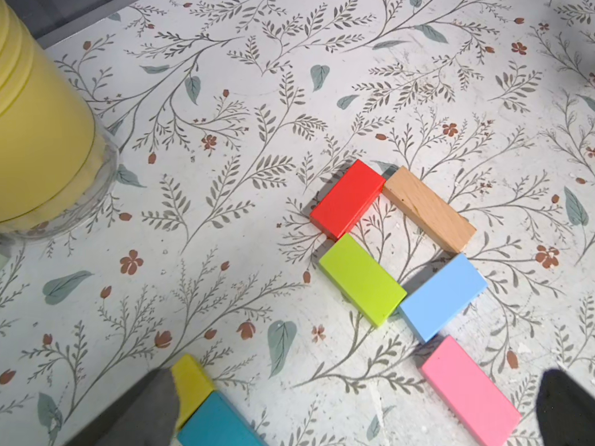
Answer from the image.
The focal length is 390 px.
1. If the pink block at (x=456, y=376) were knocked directly away from the red block at (x=357, y=190), would it slide toward the left or right edge of the picture?
Right.
2. If a divider were set up midway between the red block at (x=357, y=190) and the pink block at (x=456, y=376), which compartment would the red block at (x=357, y=190) end up in, from the camera's view: left or right?
Left.
3. Pushing a blind up over this picture from the bottom, which disappears first: the yellow rectangular block at (x=192, y=383) or the lime green block at (x=349, y=266)?
The yellow rectangular block.
4. Looking from the camera, should the label 'the lime green block at (x=349, y=266) is on the left of the yellow rectangular block at (x=192, y=383)' be rejected?
Yes.
5. Is it wrong to say the light blue block at (x=437, y=302) isn't to the left of the yellow rectangular block at (x=192, y=383)?
No.
